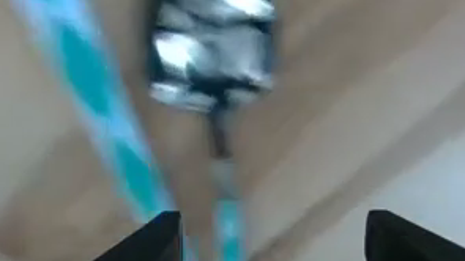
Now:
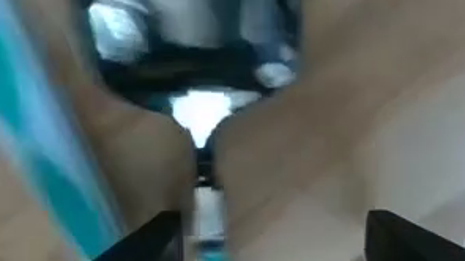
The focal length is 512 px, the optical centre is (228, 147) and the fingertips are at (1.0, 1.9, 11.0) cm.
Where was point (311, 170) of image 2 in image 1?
[288, 141]
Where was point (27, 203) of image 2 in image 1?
[100, 178]
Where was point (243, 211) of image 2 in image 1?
[247, 171]
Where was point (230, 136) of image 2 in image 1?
[237, 120]
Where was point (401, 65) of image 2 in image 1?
[334, 71]
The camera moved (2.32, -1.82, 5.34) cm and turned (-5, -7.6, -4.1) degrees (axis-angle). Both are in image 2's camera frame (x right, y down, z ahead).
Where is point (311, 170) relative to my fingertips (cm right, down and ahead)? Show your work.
In image 1: (288, 141)
Lens distortion: small
Corrected for the turn = (288, 141) rotated by (5, 7.6, 4.1) degrees = (361, 102)
Parallax in y = 102 − 170 = -68 px
Pixels from centre = 102 − 147 = -45 px
Depth = (focal length × move down − pixels from centre × move ahead) / parallax = (512 × (-1.82) − (-45) × 5.34) / (-68) = (-931.84 − (-240.3)) / (-68) = -691.54 / (-68) = 10.2 cm
Right of the camera = (x − centre x) × depth / focal length = (311 − 228) × 10.2 / 512 = 1.7 cm
Down from the camera = (y − centre y) × depth / focal length = (170 − 147) × 10.2 / 512 = 0.5 cm
Offset = (right, down, depth) − fingertips = (1.7, 0.5, 10.2) − (1.0, 1.9, 11.0) = (0.7, -1.4, -0.8) cm
If I closed now, would that point be between the fingertips? maybe
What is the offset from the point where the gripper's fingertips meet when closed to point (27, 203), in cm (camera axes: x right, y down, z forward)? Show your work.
In image 1: (100, 178)
Lens distortion: small
Corrected for the turn = (100, 178) rotated by (5, 7.6, 4.1) degrees = (170, 126)
Parallax in x = 170 − 27 = 143 px
Pixels from centre = 170 − 228 = -58 px
Depth = (focal length × move right − pixels from centre × move ahead) / parallax = (512 × 2.32 − (-58) × 5.34) / 143 = (1187.84 − (-309.72)) / 143 = 1497.56 / 143 = 10.5 cm
Right of the camera = (x − centre x) × depth / focal length = (27 − 228) × 10.5 / 512 = -4.1 cm
Down from the camera = (y − centre y) × depth / focal length = (203 − 147) × 10.5 / 512 = 1.1 cm
Offset = (right, down, depth) − fingertips = (-4.1, 1.1, 10.5) − (1.0, 1.9, 11.0) = (-5.1, -0.8, -0.5) cm
If I closed now, would that point be between the fingertips? no
